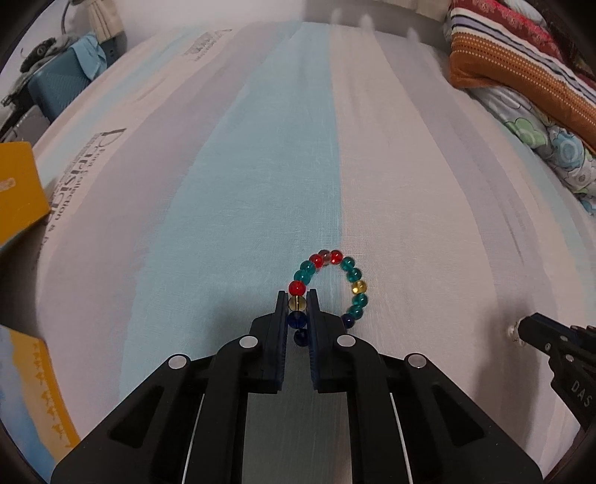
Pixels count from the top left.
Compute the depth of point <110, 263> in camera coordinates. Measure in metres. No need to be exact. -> About 0.15 m.
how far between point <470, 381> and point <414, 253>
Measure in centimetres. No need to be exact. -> Roughly 12 cm.
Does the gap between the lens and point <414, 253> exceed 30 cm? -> Nope.
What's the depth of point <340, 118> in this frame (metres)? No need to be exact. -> It's roughly 0.26 m from the lens.
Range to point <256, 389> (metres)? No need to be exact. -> Around 0.06 m.
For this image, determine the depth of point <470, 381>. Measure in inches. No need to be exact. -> It's about 4 in away.
